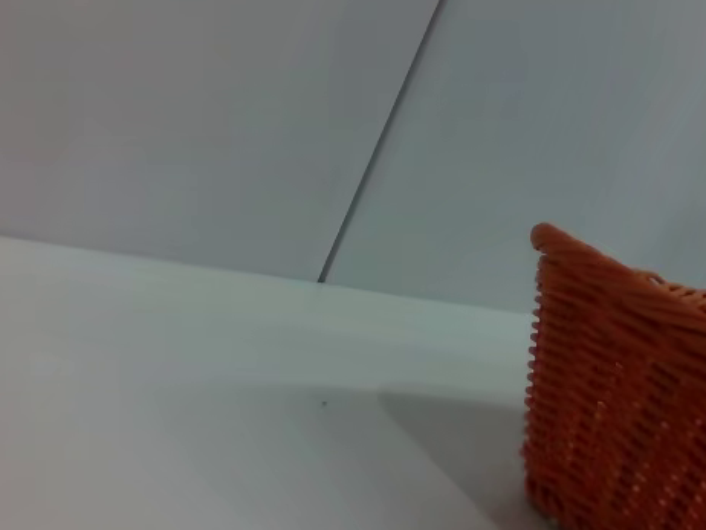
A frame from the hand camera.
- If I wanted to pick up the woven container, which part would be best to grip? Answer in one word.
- Rim
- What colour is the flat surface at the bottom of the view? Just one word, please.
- White
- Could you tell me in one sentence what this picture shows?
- An orange-red woven basket stands at the right on a plain white surface, in front of a pale wall with a dark seam running up it.
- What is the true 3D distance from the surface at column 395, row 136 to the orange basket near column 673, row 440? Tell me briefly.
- About 9 inches.
